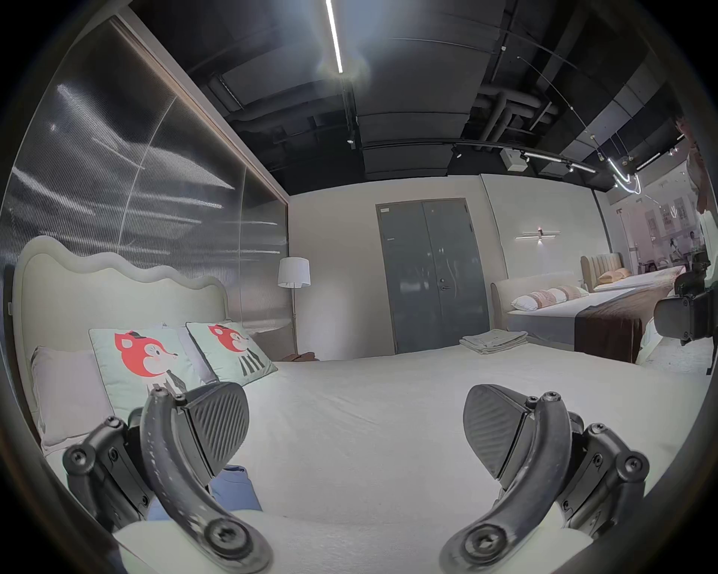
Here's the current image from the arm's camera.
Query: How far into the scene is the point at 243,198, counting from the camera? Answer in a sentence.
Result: The estimated depth of the point at 243,198 from the camera is 1.95 meters.
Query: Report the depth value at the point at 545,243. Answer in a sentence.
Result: The point at 545,243 is at a depth of 2.68 meters.
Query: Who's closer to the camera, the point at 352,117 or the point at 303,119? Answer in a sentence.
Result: Of the point at 352,117 and the point at 303,119, the one in front from the camera's view is the point at 352,117.
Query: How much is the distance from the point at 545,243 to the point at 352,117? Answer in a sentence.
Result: The point at 352,117 lies at a distance from the point at 545,243 of about 3.54 meters.
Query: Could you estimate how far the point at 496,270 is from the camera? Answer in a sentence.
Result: The z-distance from the camera to the point at 496,270 is 2.76 meters.
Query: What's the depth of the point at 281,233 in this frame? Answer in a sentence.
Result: Measured from the camera, the point at 281,233 is 2.88 meters away.
